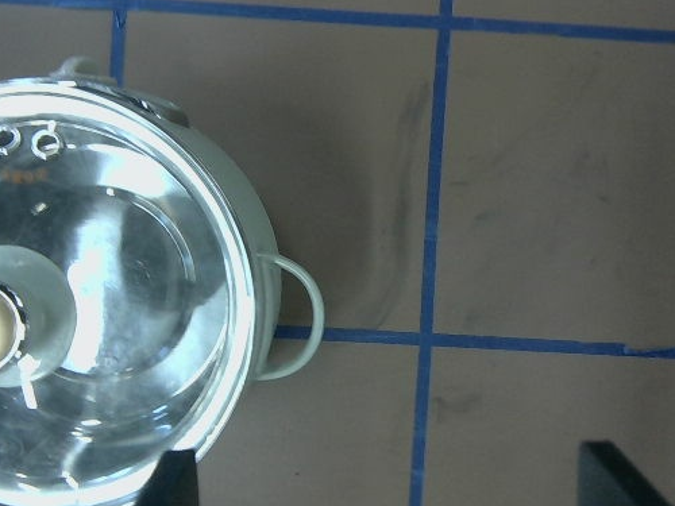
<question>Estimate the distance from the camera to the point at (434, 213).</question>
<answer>0.476 m</answer>
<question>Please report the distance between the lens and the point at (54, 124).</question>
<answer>0.350 m</answer>
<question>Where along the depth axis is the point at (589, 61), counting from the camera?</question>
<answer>0.469 m</answer>
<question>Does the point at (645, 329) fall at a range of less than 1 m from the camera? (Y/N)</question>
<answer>Y</answer>
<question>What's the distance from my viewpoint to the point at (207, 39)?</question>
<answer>0.463 m</answer>
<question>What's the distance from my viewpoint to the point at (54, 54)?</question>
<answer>0.463 m</answer>
